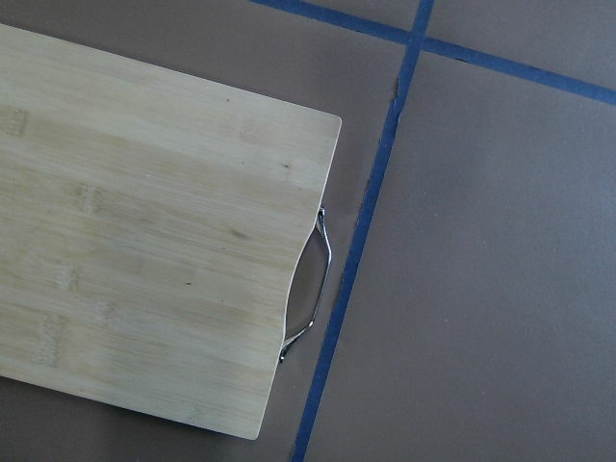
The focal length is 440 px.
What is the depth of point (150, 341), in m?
0.32
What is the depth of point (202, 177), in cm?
31.4
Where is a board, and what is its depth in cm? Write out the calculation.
Location: (144, 242)
Opposite edges: (86, 398), (172, 71)
Size in the image = √((172 − 86)² + (398 − 71)²) = 338 px
Real size ≈ 24.1 cm
Distance = focal length × real size / size in the image = 440 × 24.1 / 338 = 31.4 cm
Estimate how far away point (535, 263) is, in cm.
33.3
